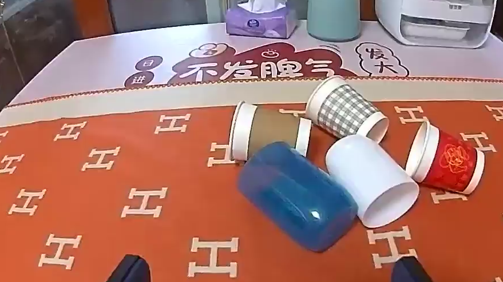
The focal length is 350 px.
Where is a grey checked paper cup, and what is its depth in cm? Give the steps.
Location: (336, 106)
Endpoints: (331, 133), (363, 97)
Span in the image = √((363 - 331)² + (133 - 97)²) = 48 px
Physical span ≈ 5.9 cm
Distance = focal length · physical span / span in the image = 350 · 5.9 / 48 = 43.0 cm
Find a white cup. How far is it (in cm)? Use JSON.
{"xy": [381, 189], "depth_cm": 31.2}
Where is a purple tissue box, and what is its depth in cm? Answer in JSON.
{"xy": [276, 24], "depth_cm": 68.5}
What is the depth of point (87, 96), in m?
0.563
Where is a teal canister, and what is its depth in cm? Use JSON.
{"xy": [333, 8], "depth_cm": 64.5}
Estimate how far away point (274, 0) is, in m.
0.686
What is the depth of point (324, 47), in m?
0.668
